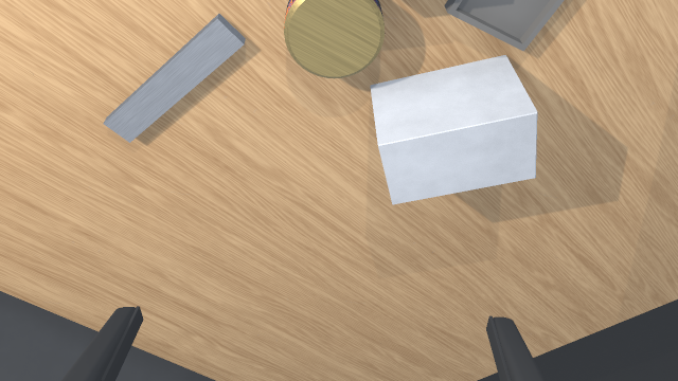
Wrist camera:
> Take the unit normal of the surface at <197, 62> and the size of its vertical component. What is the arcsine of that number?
~90 deg.
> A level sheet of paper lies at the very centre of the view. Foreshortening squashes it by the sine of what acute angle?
~47 deg.
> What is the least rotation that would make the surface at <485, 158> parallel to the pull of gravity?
~90 deg.
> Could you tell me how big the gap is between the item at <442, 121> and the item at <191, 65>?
~0.126 meters.
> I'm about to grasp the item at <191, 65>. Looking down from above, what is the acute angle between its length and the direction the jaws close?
~40 deg.
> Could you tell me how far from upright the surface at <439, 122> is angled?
~0 deg.
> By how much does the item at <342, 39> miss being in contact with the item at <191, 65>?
~0.040 meters.
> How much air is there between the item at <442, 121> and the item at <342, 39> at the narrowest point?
~0.034 meters.
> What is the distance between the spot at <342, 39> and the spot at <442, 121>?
~0.108 meters.
